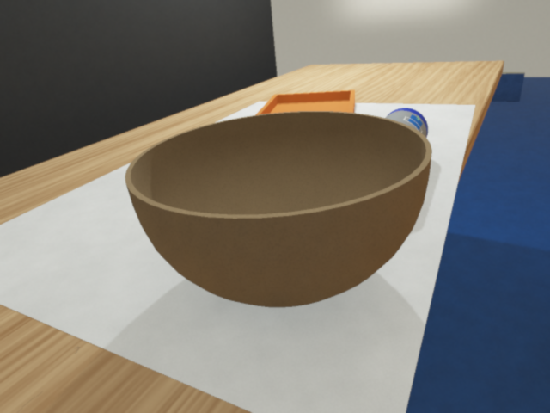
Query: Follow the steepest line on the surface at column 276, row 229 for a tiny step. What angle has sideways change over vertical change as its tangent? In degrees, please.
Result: 1
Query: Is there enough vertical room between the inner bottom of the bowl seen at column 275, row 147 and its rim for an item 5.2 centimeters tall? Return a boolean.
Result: true
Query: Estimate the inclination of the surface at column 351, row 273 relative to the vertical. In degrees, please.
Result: 23
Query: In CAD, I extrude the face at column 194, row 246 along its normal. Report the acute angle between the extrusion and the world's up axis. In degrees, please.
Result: 84
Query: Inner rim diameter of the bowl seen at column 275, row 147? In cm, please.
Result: 17.6
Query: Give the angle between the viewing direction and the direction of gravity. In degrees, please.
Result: 63
